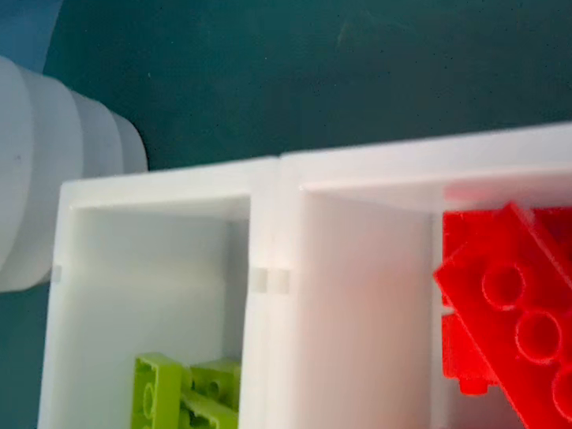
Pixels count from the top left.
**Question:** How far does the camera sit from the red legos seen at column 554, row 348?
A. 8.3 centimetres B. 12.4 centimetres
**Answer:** B.

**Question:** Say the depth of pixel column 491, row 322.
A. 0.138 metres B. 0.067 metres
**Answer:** A.

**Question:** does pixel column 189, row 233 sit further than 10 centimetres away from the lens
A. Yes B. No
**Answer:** A.

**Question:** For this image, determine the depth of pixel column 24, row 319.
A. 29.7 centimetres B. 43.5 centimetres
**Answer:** B.

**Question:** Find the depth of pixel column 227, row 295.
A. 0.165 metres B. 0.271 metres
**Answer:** B.

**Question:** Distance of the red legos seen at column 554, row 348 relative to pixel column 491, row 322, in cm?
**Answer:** 1.9 centimetres

